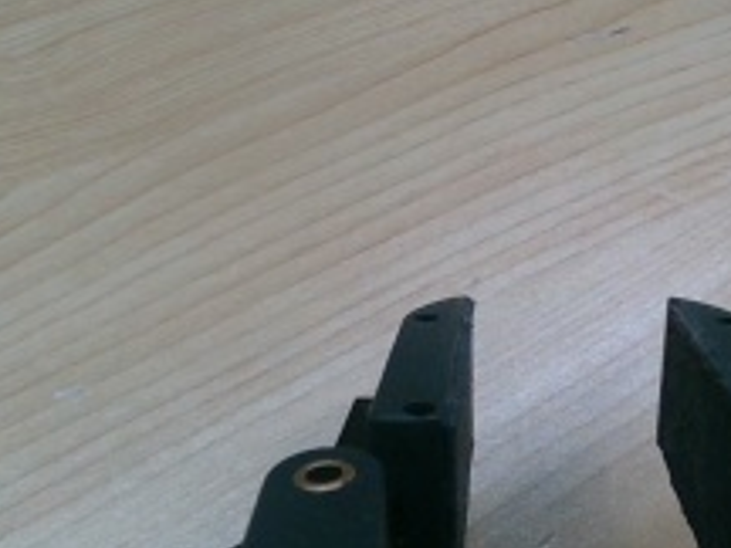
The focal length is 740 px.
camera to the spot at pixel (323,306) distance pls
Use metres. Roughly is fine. 0.15 m
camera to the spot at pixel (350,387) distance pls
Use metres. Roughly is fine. 0.13 m
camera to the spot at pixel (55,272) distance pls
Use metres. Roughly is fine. 0.16 m
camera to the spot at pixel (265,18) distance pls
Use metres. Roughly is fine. 0.21 m
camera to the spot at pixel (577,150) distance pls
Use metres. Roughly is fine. 0.17 m
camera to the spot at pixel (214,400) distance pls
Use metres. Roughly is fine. 0.14 m
